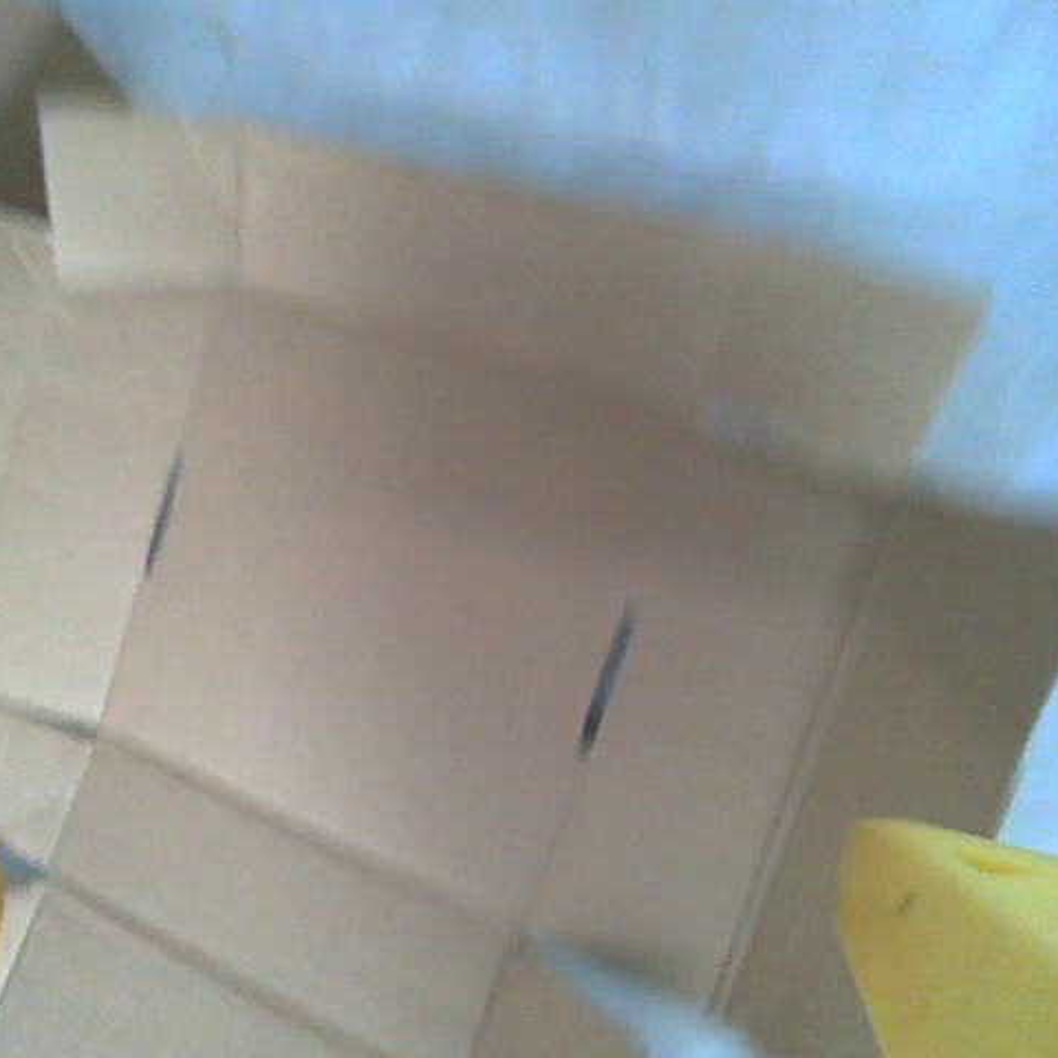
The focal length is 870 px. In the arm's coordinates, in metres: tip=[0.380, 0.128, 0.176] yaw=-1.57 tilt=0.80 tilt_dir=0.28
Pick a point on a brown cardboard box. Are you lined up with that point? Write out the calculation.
Brown cardboard box: pixel (417, 810)
Where the gripper would land if lowered straight down: (581, 835)
Error right in the picture ~ -0.047 m
Error up in the picture ~ 0.007 m
Picture right, in the arm's axes = (cos(yaw), sin(yaw)) = (cos(-1.57), sin(-1.57)) = (0.001, -1.000)
Picture up, in the arm's axes = (-sin(yaw), cos(yaw)) = (1.000, 0.001)
Move = error right * picture right + error up * picture up = -0.047 * (0.001, -1.000) + 0.007 * (1.000, 0.001) = (0.007, 0.047) m
New position = tip + move = (0.380, 0.128) + (0.007, 0.047) = (0.387, 0.175) m
Length of the move = sqrt(0.007**2 + 0.047**2) = 0.048 m
Lined up (within 0.02 m)? 0.048 >= 0.02, so no
